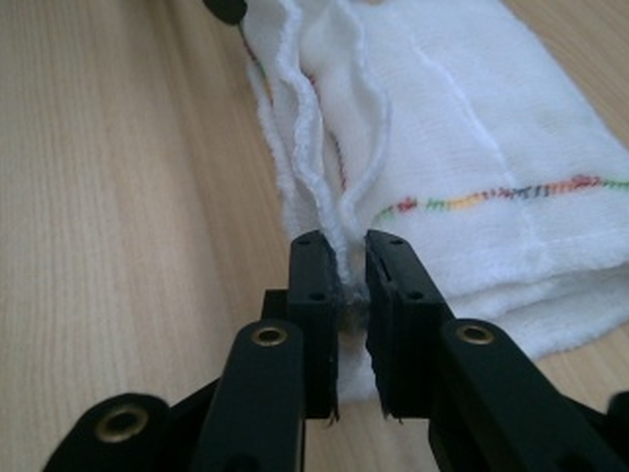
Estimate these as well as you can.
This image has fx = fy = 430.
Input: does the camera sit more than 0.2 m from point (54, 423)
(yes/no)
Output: no
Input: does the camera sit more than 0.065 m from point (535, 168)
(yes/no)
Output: yes
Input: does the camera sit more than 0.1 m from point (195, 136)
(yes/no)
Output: yes
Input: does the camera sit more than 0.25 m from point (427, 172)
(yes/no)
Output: no
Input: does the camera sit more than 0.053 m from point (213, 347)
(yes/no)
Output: yes
